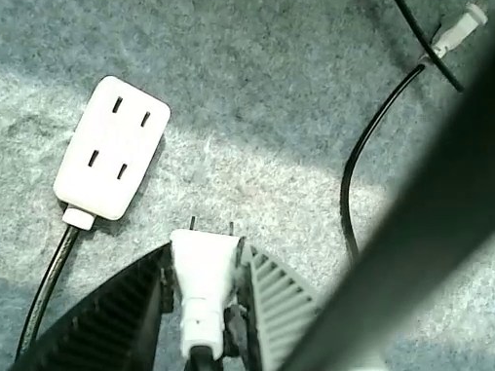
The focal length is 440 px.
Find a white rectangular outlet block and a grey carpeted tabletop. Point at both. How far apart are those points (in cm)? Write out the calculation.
White rectangular outlet block: pixel (111, 149), depth ≈ 19.0 cm
Grey carpeted tabletop: pixel (305, 84), depth ≈ 22.5 cm
Gap across the image ≈ 9.9 cm
Depth gap = 22.5 - 19.0 = 3.5 cm
Distance = √(gap across the image² + depth gap²) = √(9.9² + 3.5²) = 10.5 cm
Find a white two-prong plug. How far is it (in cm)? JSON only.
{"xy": [203, 274], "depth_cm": 12.9}
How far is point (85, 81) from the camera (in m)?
0.18
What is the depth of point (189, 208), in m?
0.21
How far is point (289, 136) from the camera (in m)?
0.23
